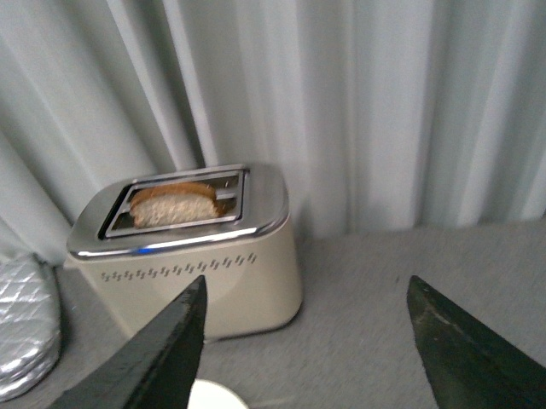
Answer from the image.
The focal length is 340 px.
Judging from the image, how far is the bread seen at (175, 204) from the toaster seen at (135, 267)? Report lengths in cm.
Approximately 7.9 cm

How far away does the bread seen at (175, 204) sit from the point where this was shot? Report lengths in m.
Approximately 0.355 m

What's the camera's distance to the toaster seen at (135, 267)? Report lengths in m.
Approximately 0.355 m

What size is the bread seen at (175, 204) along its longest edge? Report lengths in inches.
Approximately 3.7 in

